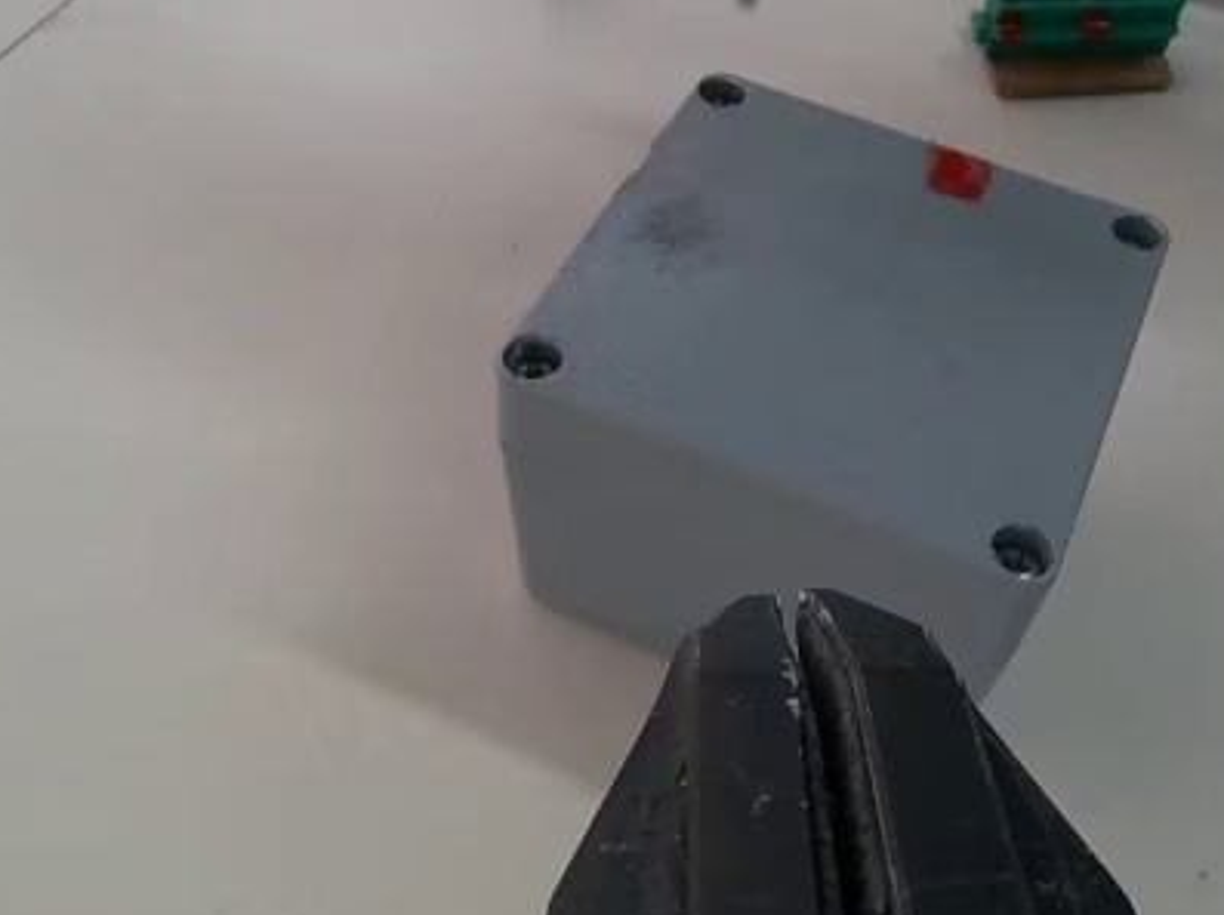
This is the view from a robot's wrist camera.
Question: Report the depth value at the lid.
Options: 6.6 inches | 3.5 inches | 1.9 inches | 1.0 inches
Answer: 6.6 inches

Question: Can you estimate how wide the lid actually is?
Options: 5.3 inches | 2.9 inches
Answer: 2.9 inches

